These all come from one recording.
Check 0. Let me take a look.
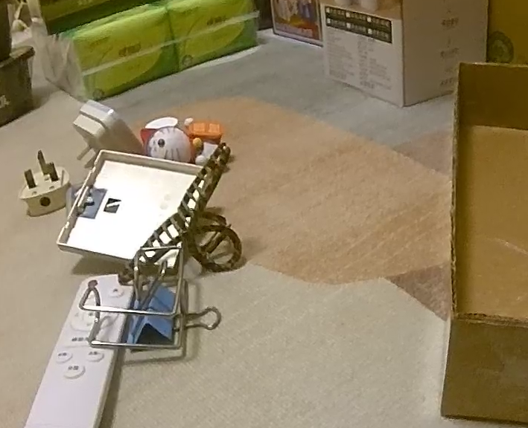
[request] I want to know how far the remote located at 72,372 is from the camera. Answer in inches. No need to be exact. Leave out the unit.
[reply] 11
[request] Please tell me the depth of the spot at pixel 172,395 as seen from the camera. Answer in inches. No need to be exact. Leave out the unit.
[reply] 11
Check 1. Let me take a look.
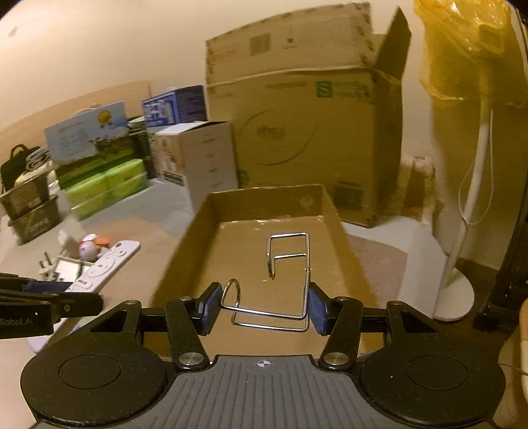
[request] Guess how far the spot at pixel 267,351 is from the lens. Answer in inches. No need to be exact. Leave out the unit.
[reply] 9
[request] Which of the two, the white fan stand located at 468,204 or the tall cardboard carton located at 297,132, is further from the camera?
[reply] white fan stand
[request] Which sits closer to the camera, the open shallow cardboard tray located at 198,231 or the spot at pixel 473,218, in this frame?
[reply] open shallow cardboard tray located at 198,231
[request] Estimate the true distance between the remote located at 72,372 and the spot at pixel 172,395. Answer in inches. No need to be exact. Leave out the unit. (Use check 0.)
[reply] 2
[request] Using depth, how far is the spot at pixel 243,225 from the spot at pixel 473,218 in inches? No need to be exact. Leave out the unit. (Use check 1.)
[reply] 30
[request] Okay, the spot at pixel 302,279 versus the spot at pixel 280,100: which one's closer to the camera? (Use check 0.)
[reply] spot at pixel 302,279
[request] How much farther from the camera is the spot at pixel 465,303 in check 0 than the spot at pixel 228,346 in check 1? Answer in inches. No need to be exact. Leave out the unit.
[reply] 2
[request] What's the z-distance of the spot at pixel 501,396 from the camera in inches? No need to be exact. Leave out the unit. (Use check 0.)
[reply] 9
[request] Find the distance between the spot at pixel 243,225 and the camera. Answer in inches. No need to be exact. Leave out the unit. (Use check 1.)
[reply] 18
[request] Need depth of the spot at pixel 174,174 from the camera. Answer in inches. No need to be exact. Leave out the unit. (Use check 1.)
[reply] 20
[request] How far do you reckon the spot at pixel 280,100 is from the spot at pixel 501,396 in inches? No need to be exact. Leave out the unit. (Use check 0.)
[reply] 17
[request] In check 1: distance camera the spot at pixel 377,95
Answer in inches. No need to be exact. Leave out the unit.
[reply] 12
